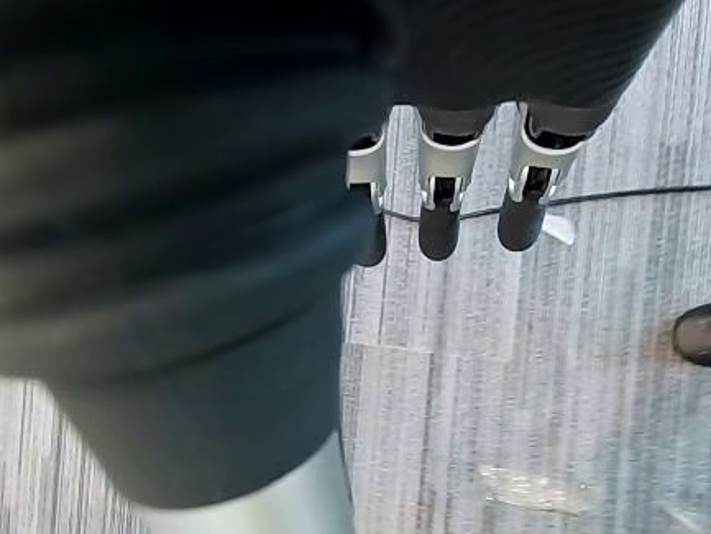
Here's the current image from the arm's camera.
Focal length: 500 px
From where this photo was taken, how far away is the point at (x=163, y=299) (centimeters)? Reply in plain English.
Relative to the camera, the point at (x=163, y=299) sits at a depth of 5.8 centimetres.
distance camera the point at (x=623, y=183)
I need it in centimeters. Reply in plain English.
Seen from the camera, the point at (x=623, y=183) lies at a depth of 53.6 centimetres.
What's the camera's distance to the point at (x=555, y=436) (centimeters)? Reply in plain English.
The z-distance from the camera to the point at (x=555, y=436) is 54.0 centimetres.
